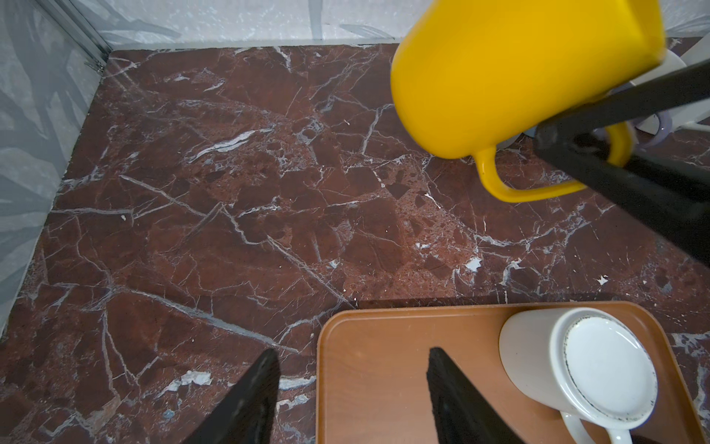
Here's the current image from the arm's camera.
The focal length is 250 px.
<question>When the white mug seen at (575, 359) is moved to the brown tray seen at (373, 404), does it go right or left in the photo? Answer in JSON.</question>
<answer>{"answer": "left"}</answer>
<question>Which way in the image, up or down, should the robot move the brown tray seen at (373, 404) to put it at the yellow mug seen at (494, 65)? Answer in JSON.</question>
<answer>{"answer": "up"}</answer>
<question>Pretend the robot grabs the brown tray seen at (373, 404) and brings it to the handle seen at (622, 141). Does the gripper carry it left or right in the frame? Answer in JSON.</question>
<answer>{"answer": "right"}</answer>
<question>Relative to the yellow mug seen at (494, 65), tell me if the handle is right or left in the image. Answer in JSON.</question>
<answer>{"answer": "right"}</answer>
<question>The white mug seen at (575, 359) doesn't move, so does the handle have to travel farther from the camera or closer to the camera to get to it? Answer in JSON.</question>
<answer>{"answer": "farther"}</answer>
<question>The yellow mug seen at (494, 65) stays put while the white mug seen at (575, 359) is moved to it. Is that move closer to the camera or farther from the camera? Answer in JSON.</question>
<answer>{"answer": "closer"}</answer>
